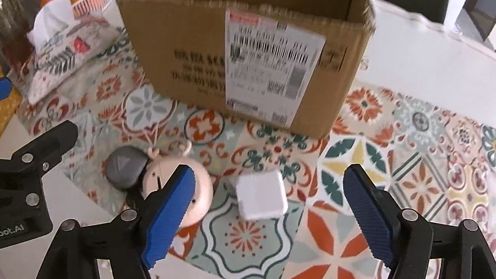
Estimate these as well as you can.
- Taking max over x of the image's centre point and the brown cardboard box at (173, 11), which would be picked, the object or the centre?
= the centre
- To drag the brown cardboard box at (173, 11) toward the centre of the photo, which way should it be pulled, left or right?
= right
